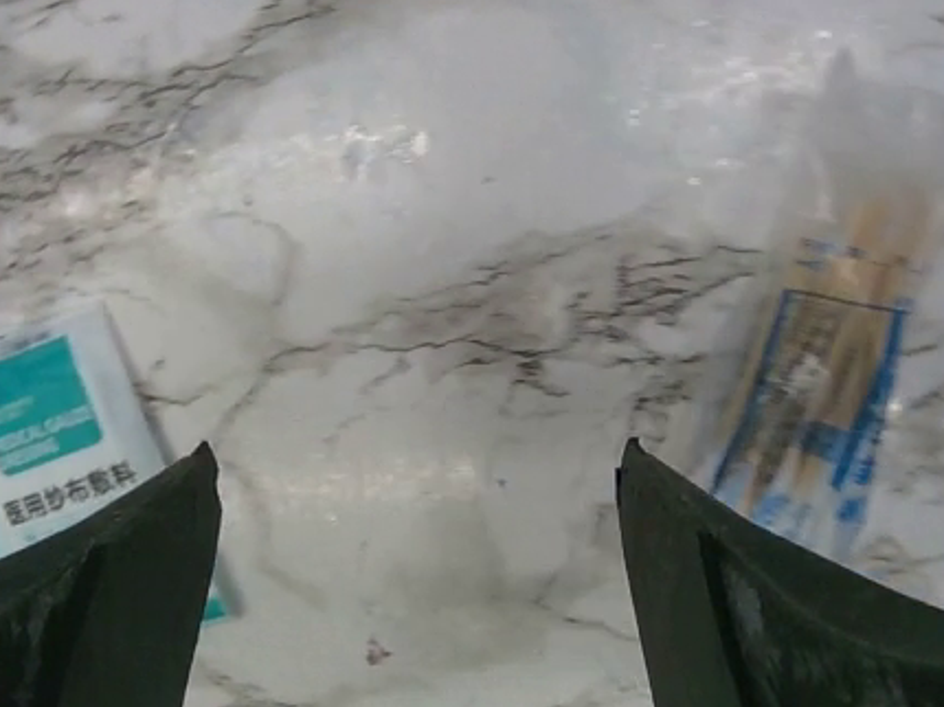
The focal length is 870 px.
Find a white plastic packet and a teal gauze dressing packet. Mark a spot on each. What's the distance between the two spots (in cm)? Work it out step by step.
White plastic packet: pixel (800, 376), depth ≈ 21.6 cm
Teal gauze dressing packet: pixel (58, 446), depth ≈ 24.4 cm
Offset across the image ≈ 20.1 cm
Depth offset = 24.4 - 21.6 = 2.8 cm
Straight-line distance = √(offset across the image² + depth offset²) = √(20.1² + 2.8²) = 20.3 cm
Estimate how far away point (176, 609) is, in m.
0.127
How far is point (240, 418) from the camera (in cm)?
24.1
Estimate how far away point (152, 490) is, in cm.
12.6
